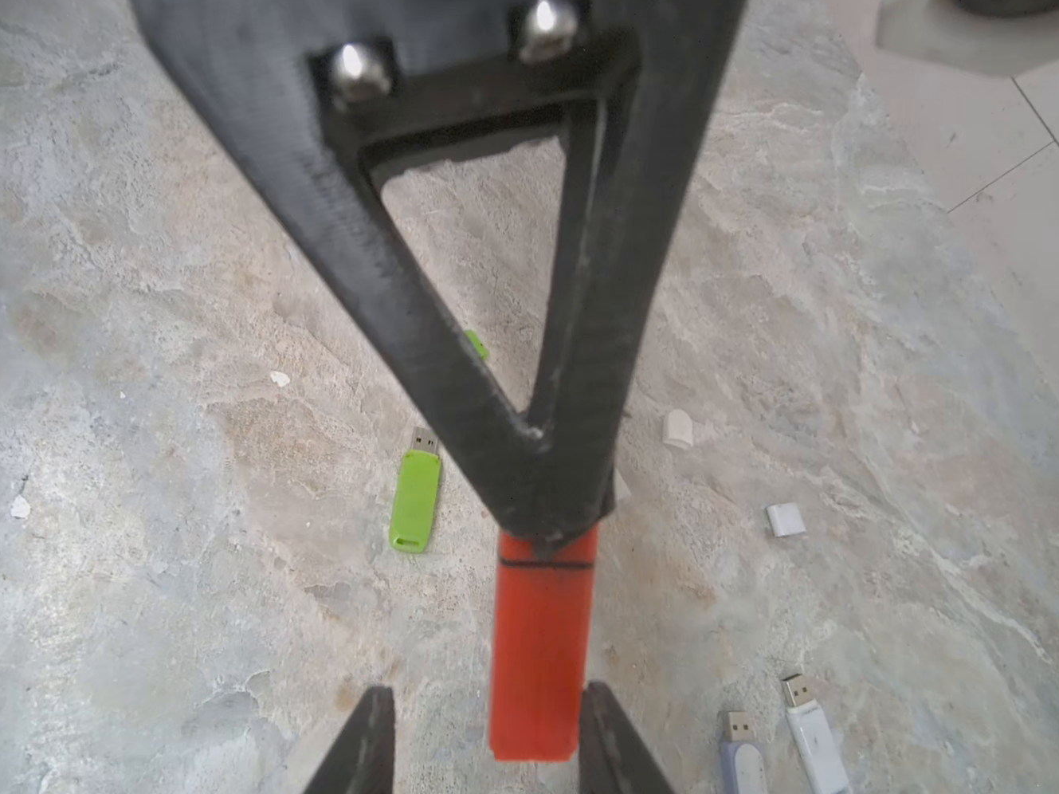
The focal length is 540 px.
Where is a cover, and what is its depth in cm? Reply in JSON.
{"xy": [541, 657], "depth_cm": 9.6}
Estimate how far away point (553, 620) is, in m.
0.094
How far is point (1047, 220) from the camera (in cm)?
40.9
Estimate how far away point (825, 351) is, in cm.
37.7
